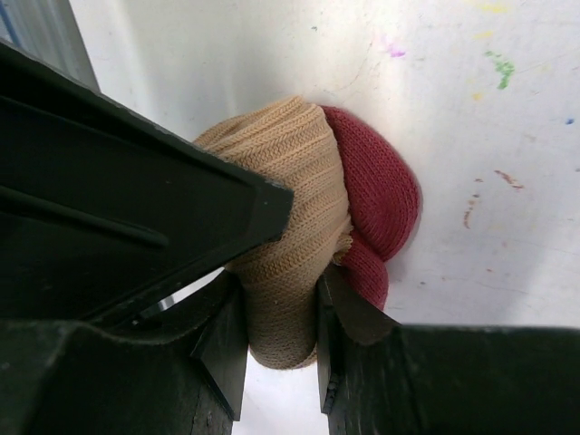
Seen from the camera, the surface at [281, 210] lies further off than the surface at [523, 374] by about 2.5 inches.
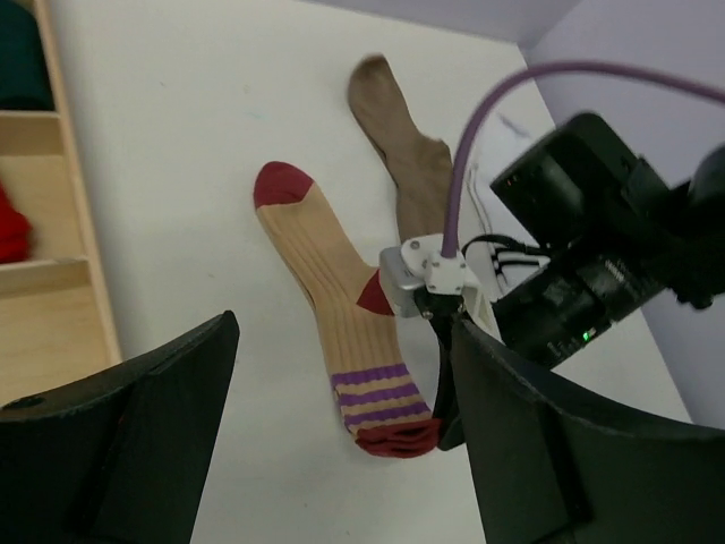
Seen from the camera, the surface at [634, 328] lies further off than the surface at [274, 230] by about 9.2 inches.
